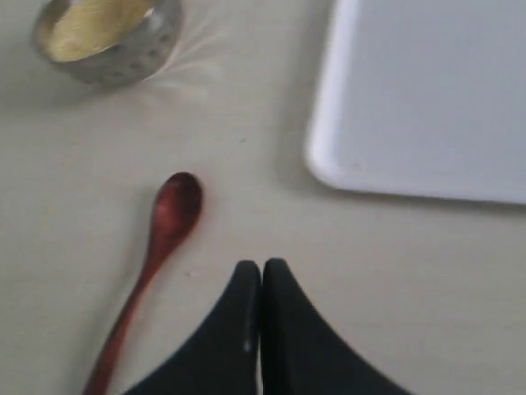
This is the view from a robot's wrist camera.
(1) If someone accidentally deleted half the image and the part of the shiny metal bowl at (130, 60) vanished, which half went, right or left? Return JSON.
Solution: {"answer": "left"}
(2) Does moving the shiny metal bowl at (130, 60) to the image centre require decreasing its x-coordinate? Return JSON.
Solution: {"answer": "no"}
